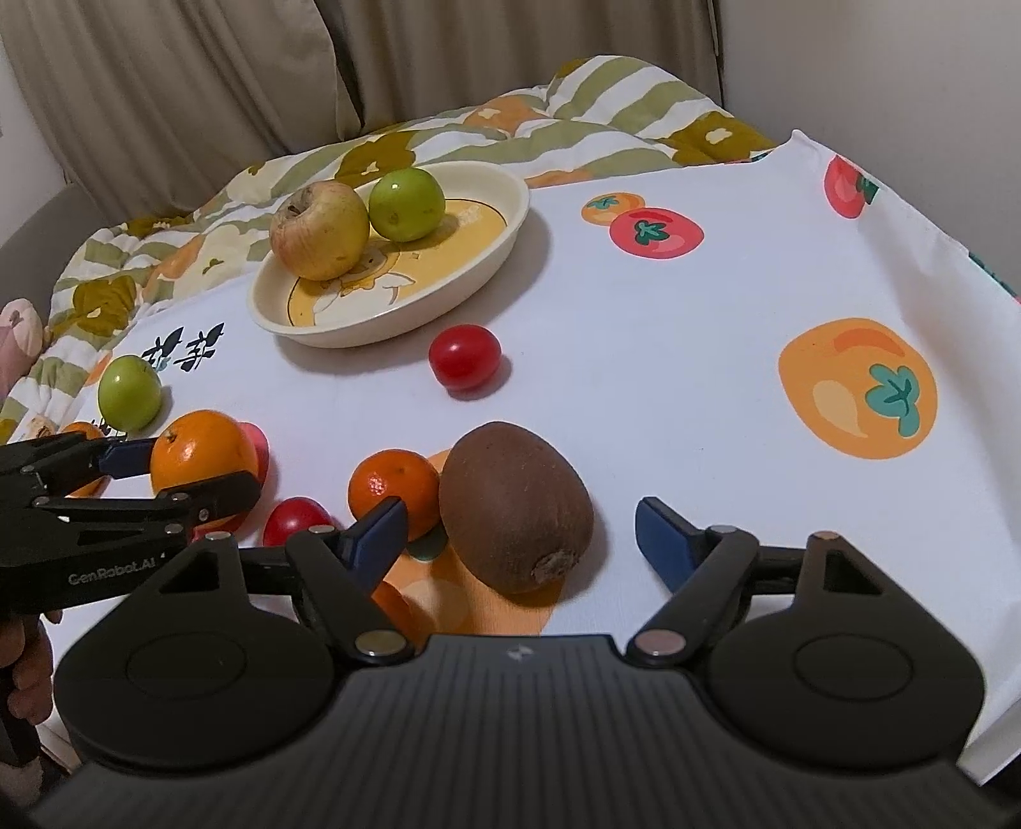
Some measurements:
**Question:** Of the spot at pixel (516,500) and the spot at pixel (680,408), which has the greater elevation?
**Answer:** spot at pixel (516,500)

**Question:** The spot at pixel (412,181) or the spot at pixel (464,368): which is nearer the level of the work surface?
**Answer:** spot at pixel (464,368)

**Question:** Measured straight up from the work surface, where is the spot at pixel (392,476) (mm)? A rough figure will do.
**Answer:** 29

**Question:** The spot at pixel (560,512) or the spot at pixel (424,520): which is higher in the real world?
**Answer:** spot at pixel (560,512)

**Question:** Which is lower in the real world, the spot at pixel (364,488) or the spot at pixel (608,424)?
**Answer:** spot at pixel (608,424)

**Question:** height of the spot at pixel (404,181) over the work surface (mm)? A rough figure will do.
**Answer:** 53

